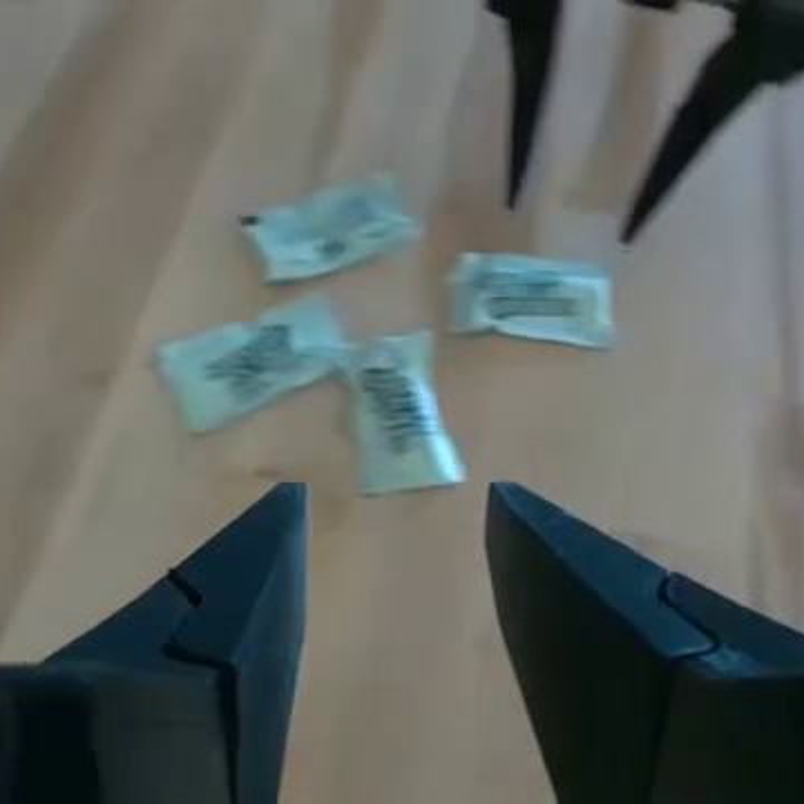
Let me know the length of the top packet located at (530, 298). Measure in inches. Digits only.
2.3
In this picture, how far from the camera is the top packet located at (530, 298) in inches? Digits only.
10.6
